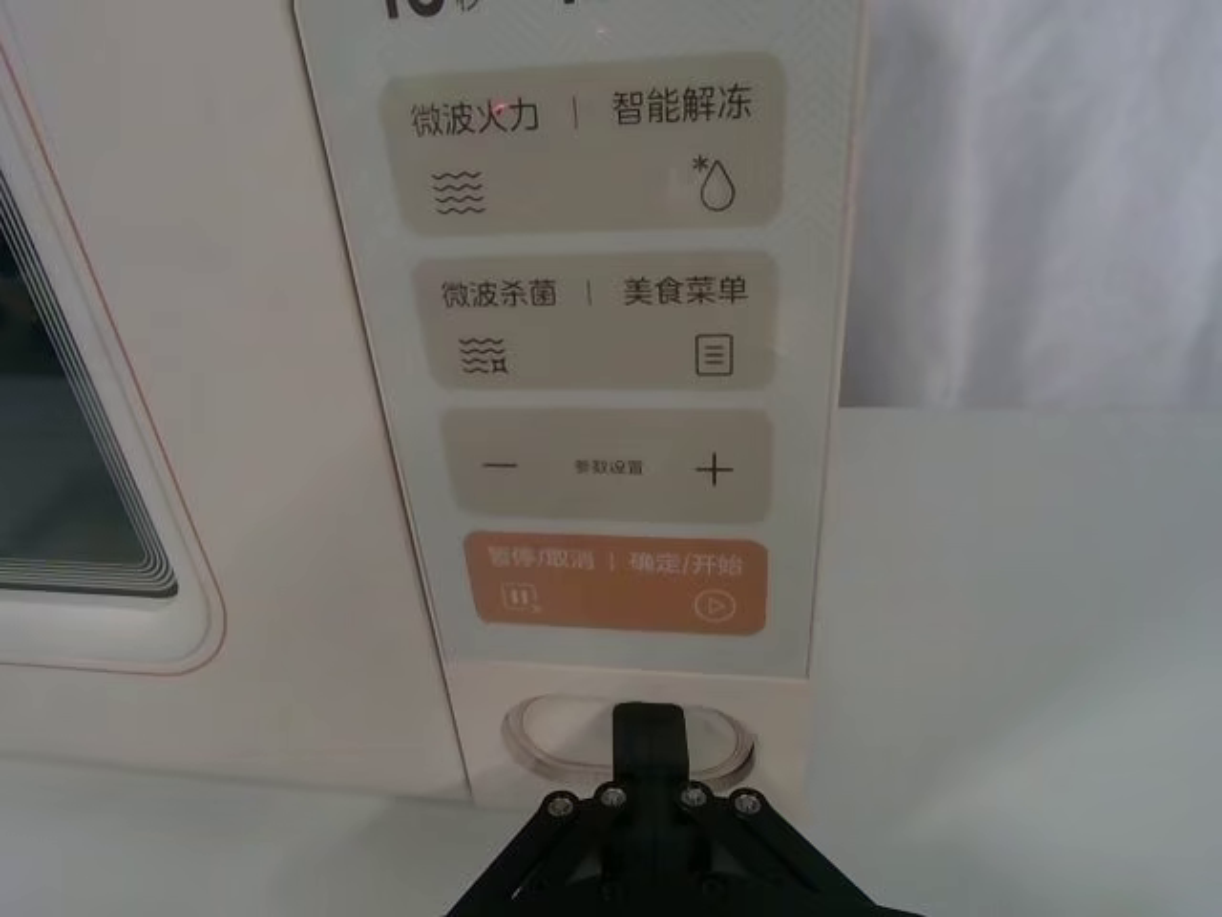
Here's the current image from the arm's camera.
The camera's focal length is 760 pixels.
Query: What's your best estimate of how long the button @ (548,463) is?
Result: Roughly 5.9 centimeters
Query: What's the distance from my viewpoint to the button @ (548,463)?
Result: Roughly 13.6 centimeters
